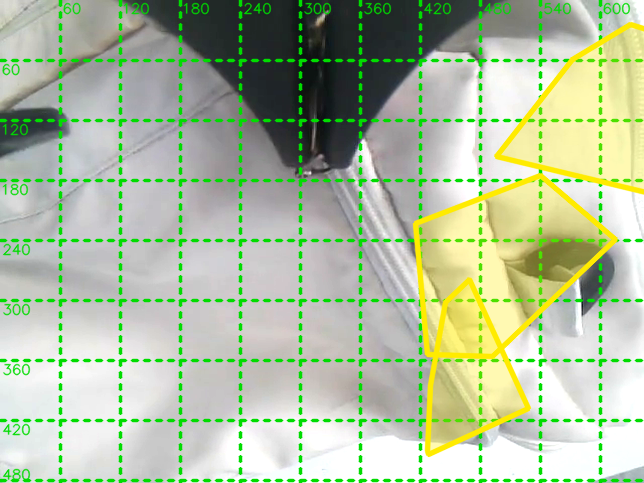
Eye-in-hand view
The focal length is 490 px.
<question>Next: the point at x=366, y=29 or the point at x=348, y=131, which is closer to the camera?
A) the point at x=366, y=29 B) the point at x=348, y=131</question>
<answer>A</answer>
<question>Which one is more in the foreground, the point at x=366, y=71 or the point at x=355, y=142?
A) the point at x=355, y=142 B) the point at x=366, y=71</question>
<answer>B</answer>
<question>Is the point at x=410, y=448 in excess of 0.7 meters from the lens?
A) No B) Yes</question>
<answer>A</answer>
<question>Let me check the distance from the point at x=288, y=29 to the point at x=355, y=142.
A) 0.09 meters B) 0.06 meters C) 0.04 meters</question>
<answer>C</answer>
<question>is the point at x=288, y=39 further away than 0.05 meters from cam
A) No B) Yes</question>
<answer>B</answer>
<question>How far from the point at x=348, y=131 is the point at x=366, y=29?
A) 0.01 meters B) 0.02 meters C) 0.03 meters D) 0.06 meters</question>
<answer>C</answer>
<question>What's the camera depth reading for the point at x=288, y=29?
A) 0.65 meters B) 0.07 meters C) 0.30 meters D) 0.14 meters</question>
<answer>B</answer>
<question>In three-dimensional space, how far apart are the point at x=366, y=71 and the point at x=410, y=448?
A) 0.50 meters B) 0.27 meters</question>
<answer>A</answer>
